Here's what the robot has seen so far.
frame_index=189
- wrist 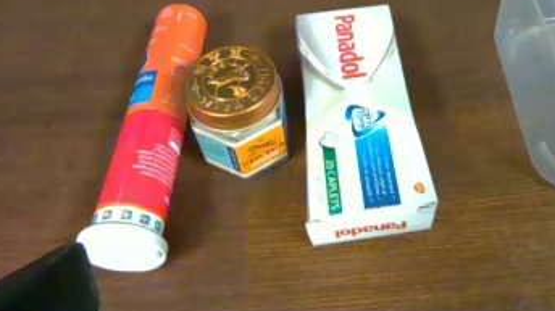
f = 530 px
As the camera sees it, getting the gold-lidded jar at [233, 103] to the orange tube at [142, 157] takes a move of 0.039 m left, 0.023 m down and 0.004 m forward.
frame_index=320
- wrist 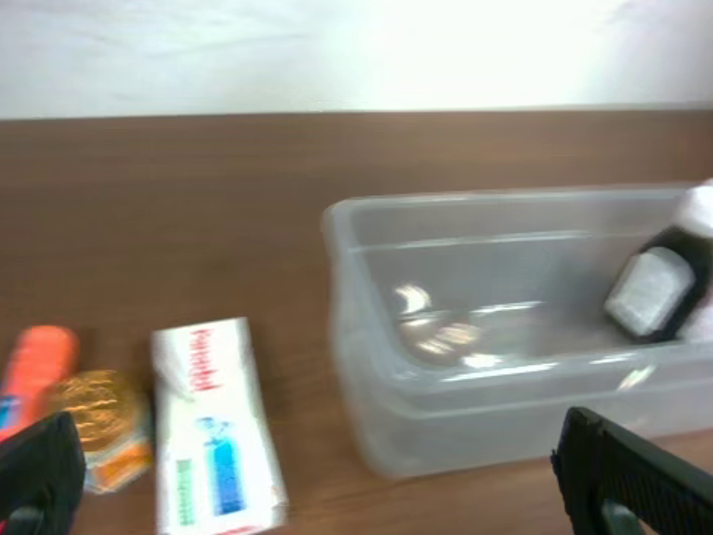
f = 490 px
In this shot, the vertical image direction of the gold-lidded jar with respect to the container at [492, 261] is down.
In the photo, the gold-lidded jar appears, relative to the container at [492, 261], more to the left.
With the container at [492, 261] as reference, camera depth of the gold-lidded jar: closer.
